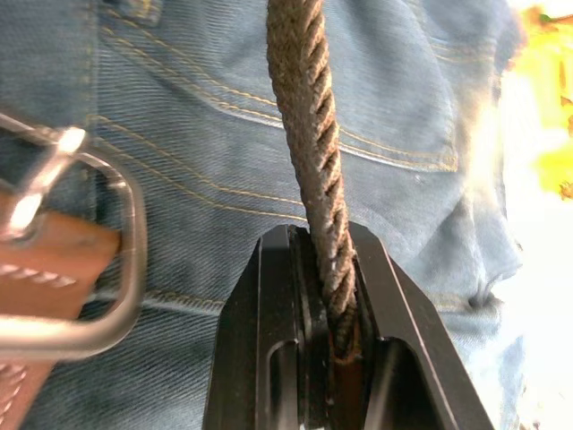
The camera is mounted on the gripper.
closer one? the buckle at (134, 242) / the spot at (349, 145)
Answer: Looks like the buckle at (134, 242).
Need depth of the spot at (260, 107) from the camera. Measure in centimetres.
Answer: 12.8 centimetres from the camera.
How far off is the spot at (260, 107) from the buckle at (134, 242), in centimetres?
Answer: I get 6.7 centimetres.
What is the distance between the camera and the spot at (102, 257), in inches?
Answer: Around 3.4 inches.
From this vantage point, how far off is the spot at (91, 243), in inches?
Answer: Looks like 3.3 inches.
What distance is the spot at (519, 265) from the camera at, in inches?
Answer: About 11.7 inches from the camera.
